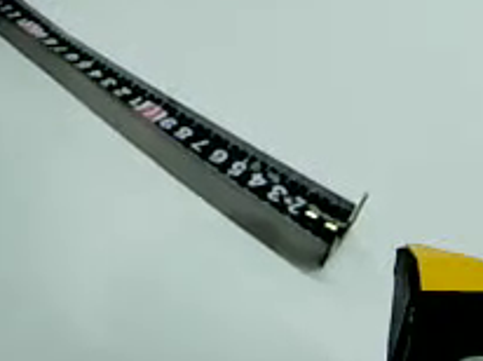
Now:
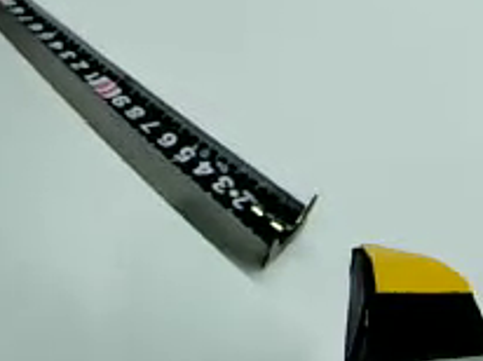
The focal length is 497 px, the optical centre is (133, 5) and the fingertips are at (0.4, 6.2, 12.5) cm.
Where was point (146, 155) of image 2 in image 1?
[199, 172]
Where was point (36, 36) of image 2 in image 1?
[73, 65]
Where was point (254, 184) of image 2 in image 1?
[305, 190]
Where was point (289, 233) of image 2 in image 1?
[342, 232]
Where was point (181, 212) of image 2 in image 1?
[237, 221]
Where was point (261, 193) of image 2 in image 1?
[313, 198]
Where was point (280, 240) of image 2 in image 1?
[336, 239]
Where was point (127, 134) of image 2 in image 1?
[178, 154]
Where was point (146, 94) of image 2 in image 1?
[192, 115]
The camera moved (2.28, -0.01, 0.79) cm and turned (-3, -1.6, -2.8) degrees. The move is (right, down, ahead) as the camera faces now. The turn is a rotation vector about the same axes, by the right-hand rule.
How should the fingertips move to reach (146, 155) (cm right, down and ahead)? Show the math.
Match in image 1: (199, 172)
Lens distortion: small
Corrected for the turn = (199, 172) rotated by (3, 1.6, 2.8) degrees = (204, 147)
Shift in x = 204 - 146 = 58 px
Pixels from centre = 204 - 133 = 71 px
Depth = (focal length * move right - pixels from centre * move ahead) / shift = (497 * 2.28 - 71 * 0.79) / 58 = (1133.16 - 56.09) / 58 = 1077.07 / 58 = 18.6 cm
Right of the camera ≈ 0.5 cm
Down from the camera ≈ 5.9 cm
From the fingertips = (right, down, depth) - fingertips = (0.5, 5.9, 18.6) - (0.4, 6.2, 12.5) = (0.1, -0.3, 6.1) cm
Is that point where the fingertips would close? no
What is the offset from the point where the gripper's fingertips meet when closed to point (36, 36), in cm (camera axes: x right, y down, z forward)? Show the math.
Match in image 1: (73, 65)
Lens distortion: small
Corrected for the turn = (73, 65) rotated by (3, 1.6, 2.8) degrees = (85, 36)
Shift in x = 85 - 36 = 49 px
Pixels from centre = 85 - 133 = -48 px
Depth = (focal length * move right - pixels from centre * move ahead) / shift = (497 * 2.28 - (-48) * 0.79) / 49 = (1133.16 - (-37.92)) / 49 = 1171.08 / 49 = 23.9 cm
Right of the camera = (x - centre x) * depth / focal length = (36 - 133) * 23.9 / 497 = -4.7 cm
Down from the camera = (y - centre y) * depth / focal length = (36 - 5) * 23.9 / 497 = 1.5 cm
From the fingertips = (right, down, depth) - fingertips = (-4.7, 1.5, 23.9) - (0.4, 6.2, 12.5) = (-5.1, -4.7, 11.4) cm
Is that point where the fingertips would close? no
